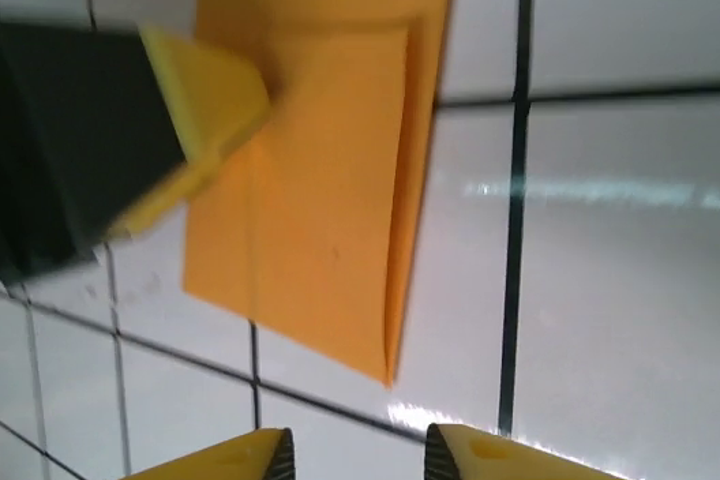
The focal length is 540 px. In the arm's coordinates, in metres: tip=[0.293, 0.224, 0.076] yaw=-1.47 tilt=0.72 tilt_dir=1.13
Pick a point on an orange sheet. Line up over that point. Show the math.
Orange sheet: at (302, 232)
Where the gripper would land: (509, 354)
Offset right in the image ≈ -0.073 m
Offset up in the image ≈ 0.032 m
Image right, in the arm's axes = (cos(yaw), sin(yaw)) = (cos(-1.47), sin(-1.47)) = (0.101, -0.995)
Image up, in the arm's axes = (-sin(yaw), cos(yaw)) = (0.995, 0.101)
Move = offset right × image right + offset up × image up = -0.073 × (0.101, -0.995) + 0.032 × (0.995, 0.101) = (0.024, 0.076) m
Target = tip + move = (0.293, 0.224) + (0.024, 0.076) = (0.317, 0.300) m
Distance to move = √(0.024² + 0.076²) = 0.080 m
Lined up to begin with (within 0.02 m)? 0.080 ≥ 0.02, so no
